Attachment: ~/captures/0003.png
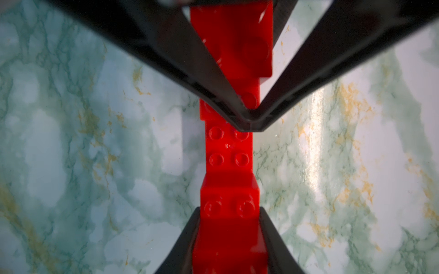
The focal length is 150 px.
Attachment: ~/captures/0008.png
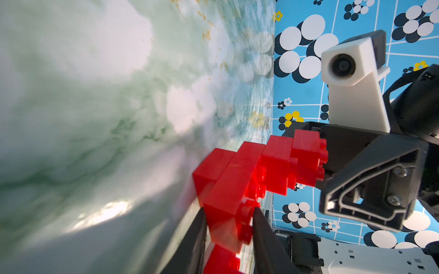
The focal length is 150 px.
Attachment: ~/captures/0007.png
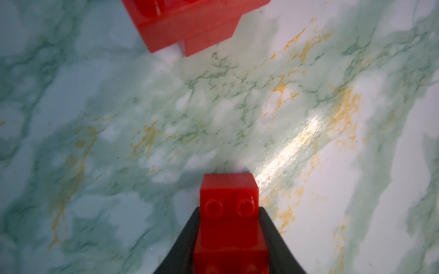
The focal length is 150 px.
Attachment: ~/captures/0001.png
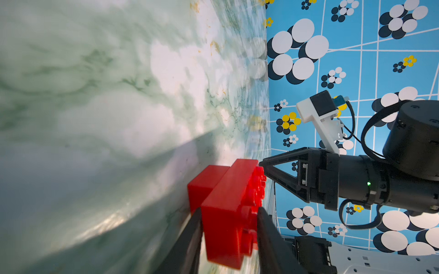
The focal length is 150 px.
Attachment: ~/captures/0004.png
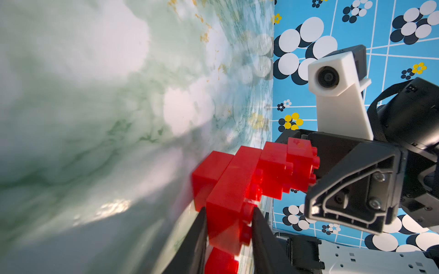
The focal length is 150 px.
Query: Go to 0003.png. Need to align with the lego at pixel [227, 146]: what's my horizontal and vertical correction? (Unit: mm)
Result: right: 1 mm, then up: 38 mm
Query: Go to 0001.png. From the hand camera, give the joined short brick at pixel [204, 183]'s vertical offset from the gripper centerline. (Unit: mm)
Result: up: 11 mm
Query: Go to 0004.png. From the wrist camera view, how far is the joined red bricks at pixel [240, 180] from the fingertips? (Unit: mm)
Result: 22 mm
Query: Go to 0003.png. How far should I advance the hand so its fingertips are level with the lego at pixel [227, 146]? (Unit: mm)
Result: 14 mm
